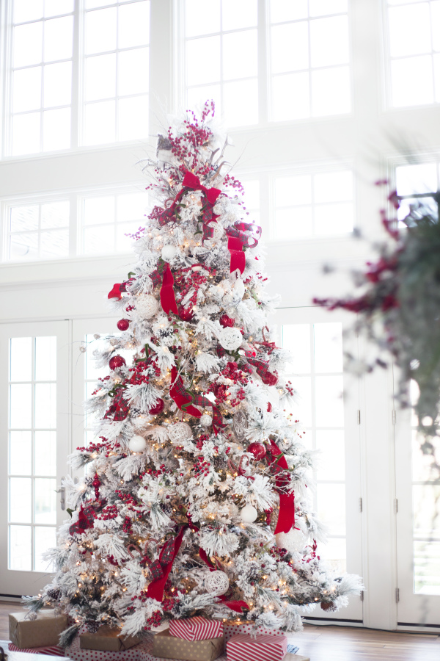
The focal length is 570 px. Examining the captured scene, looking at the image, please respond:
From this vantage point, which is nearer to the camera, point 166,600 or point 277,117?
point 166,600

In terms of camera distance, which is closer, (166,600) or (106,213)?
(166,600)

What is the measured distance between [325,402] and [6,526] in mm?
2638

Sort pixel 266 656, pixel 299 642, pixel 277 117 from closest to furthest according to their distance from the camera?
pixel 266 656, pixel 299 642, pixel 277 117

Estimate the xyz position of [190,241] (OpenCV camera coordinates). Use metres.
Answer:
(-0.15, -0.45, 2.89)

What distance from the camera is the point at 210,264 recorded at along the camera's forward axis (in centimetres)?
287

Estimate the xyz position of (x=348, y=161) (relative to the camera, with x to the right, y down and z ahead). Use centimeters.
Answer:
(86, -113, 384)

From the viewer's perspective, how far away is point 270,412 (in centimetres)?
294

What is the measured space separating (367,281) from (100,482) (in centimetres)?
258

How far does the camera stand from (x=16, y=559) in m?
4.43

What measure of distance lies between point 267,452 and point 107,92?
328cm

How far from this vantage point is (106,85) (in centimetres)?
460

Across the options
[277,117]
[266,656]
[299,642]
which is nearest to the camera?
[266,656]

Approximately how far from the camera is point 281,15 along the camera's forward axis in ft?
13.9

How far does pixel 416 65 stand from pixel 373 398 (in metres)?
2.26

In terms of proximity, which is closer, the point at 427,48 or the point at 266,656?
the point at 266,656

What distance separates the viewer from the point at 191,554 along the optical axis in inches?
110

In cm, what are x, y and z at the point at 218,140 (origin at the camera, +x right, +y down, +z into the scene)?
(-1, -100, 302)

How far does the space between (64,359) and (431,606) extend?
3.01m

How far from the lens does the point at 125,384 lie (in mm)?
2857

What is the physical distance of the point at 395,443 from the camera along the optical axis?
372cm

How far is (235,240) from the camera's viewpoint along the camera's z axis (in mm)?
2824

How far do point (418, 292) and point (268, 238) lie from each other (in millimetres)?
3645
